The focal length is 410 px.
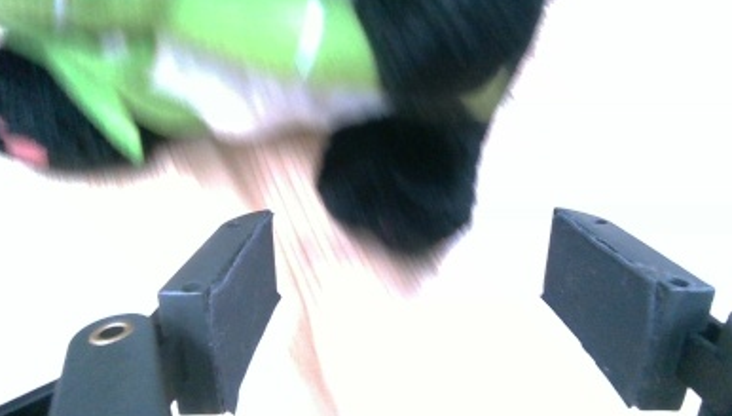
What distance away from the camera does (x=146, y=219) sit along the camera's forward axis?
0.135 meters

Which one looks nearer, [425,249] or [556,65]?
[425,249]

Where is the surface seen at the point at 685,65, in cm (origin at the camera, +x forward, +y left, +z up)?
(18.7, -14.9, 6.6)

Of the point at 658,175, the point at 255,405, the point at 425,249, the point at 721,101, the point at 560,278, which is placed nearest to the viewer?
the point at 560,278

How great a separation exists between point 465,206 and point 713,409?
8.0 cm

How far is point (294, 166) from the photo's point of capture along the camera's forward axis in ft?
0.486

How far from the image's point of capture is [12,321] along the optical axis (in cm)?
11.6

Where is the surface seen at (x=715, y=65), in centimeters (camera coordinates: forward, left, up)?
(18.8, -16.4, 6.7)

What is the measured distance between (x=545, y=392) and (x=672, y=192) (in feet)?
0.304

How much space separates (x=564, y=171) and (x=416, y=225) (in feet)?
0.217

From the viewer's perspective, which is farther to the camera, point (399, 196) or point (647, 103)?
point (647, 103)

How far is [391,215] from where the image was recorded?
12.9cm

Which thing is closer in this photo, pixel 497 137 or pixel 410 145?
pixel 410 145

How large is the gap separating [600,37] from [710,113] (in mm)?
59

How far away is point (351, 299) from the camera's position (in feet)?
0.409

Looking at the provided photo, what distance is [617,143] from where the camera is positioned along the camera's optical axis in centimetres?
16.1

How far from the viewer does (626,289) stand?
69mm

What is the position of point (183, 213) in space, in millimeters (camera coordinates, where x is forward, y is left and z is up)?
(136, 60, -2)

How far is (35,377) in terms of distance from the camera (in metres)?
0.110

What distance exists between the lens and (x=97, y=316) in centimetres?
11.8

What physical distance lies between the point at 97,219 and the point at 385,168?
3.70 inches

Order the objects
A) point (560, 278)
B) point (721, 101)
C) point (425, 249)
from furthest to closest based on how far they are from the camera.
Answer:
point (721, 101) → point (425, 249) → point (560, 278)
